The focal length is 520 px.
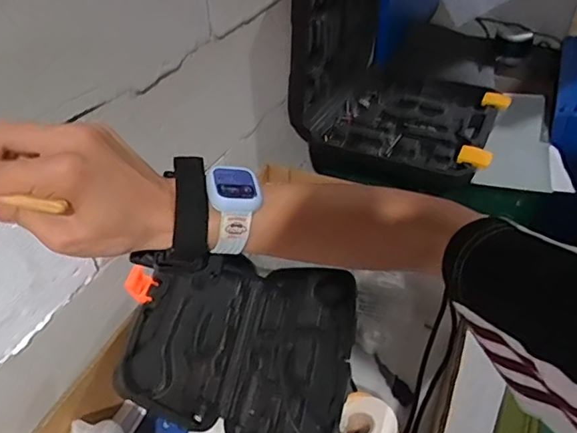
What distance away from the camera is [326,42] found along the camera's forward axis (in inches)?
41.11

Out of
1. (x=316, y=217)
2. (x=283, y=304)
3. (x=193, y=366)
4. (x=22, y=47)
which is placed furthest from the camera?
(x=283, y=304)

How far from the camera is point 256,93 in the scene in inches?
36.99

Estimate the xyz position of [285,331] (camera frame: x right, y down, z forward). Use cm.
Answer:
(-0.4, 15.6, 71.2)

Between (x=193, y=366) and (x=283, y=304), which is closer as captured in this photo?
(x=193, y=366)

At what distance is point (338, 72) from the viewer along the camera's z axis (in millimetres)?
1179

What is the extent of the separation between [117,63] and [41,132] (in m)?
0.31

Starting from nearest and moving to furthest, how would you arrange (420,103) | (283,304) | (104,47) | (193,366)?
1. (104,47)
2. (193,366)
3. (283,304)
4. (420,103)

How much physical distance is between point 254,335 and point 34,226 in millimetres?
446

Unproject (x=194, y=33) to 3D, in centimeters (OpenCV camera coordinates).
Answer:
(-12.5, -24.5, 68.7)

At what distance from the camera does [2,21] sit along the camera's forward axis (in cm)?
45.4

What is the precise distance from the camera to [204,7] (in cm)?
70.0

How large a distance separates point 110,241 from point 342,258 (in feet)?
0.56

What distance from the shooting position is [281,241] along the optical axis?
37.6cm

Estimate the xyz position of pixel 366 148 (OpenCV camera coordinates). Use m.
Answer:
(0.156, -0.135, 1.025)

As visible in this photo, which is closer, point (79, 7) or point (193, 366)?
point (79, 7)

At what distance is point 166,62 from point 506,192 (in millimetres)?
690

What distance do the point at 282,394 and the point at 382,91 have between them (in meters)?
0.87

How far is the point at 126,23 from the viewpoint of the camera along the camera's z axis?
1.904ft

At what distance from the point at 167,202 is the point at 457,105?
1.07 m

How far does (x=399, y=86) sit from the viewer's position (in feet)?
4.32

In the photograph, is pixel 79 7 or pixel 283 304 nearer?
pixel 79 7

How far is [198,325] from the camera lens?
696mm
